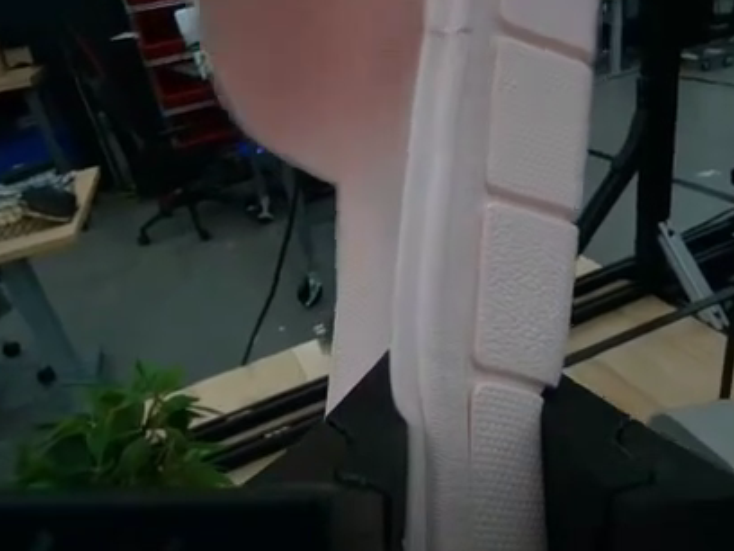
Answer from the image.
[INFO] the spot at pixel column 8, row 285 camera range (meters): 2.02
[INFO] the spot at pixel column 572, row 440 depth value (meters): 0.07
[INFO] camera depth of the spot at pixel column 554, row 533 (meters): 0.08
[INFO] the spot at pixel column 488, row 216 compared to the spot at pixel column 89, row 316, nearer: spot at pixel column 488, row 216
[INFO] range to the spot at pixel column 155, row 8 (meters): 3.90
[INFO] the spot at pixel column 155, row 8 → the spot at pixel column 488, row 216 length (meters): 4.42
